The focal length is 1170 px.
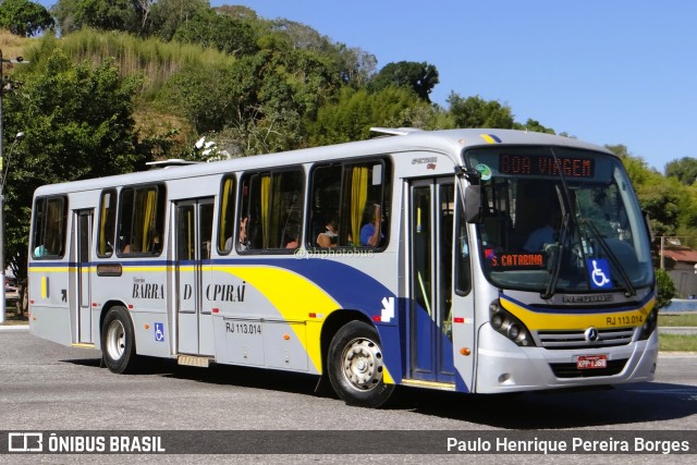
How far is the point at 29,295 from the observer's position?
69.5ft

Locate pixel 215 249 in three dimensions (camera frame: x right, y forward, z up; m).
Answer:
(-1.83, 16.12, -0.24)

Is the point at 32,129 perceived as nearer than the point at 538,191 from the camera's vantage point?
No

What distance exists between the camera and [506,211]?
38.8 feet

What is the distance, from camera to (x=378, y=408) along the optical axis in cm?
1315

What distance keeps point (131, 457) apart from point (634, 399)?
6.78 meters

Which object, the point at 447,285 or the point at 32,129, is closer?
the point at 447,285

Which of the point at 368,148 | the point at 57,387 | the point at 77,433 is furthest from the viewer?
the point at 57,387

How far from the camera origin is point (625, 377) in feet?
39.1

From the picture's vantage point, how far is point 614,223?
1235cm

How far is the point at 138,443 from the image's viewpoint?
416 inches

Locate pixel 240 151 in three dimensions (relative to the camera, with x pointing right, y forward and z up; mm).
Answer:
(-6100, 66000, 4537)

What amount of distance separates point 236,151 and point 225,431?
2184 inches

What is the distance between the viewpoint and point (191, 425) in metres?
11.7

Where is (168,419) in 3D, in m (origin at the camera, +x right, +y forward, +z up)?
(-1.87, 12.17, -1.94)

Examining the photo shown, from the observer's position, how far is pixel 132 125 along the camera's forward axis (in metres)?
40.8

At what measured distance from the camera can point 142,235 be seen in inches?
707

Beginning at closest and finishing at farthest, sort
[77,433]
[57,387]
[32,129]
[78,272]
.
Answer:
[77,433] < [57,387] < [78,272] < [32,129]

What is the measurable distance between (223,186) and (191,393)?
292 centimetres

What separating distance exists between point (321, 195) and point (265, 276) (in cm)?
153

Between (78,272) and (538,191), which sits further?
(78,272)

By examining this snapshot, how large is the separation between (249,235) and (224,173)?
112cm

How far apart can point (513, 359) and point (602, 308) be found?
116cm
